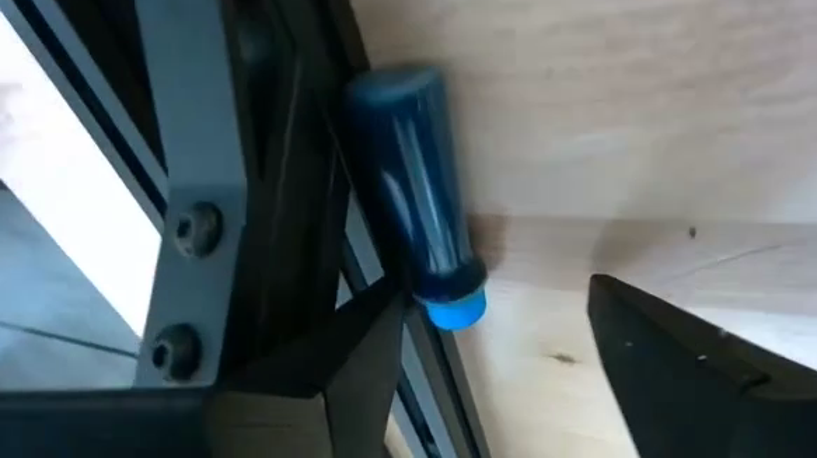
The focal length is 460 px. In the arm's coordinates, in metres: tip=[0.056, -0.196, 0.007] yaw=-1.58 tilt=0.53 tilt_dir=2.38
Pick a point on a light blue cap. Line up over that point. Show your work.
Light blue cap: pixel (457, 310)
Going straight down, the gripper lands at: (520, 226)
Offset right in the image: about -0.009 m
Offset up in the image: about -0.012 m
Image right, in the arm's axes = (cos(yaw), sin(yaw)) = (cos(-1.58), sin(-1.58)) = (-0.009, -1.000)
Image up, in the arm's axes = (-sin(yaw), cos(yaw)) = (1.000, -0.009)
Move = offset right * image right + offset up * image up = -0.009 * (-0.009, -1.000) + (-0.012) * (1.000, -0.009) = (-0.012, 0.009) m
New position = tip + move = (0.056, -0.196) + (-0.012, 0.009) = (0.044, -0.187) m
Distance to move = sqrt((-0.012)^2 + 0.009^2) = 0.015 m
Lined up before the move (within 0.02 m)? 0.015 < 0.02, so yes
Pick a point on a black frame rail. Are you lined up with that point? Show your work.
Black frame rail: pixel (195, 122)
Going straight down, the gripper lands at: (520, 226)
Offset right in the image: about -0.045 m
Offset up in the image: about 0.050 m
Image right, in the arm's axes = (cos(yaw), sin(yaw)) = (cos(-1.58), sin(-1.58)) = (-0.009, -1.000)
Image up, in the arm's axes = (-sin(yaw), cos(yaw)) = (1.000, -0.009)
Move = offset right * image right + offset up * image up = -0.045 * (-0.009, -1.000) + 0.050 * (1.000, -0.009) = (0.050, 0.045) m
New position = tip + move = (0.056, -0.196) + (0.050, 0.045) = (0.106, -0.151) m
Distance to move = sqrt(0.050^2 + 0.045^2) = 0.067 m
Lined up (within 0.02 m)? 0.067 >= 0.02, so no
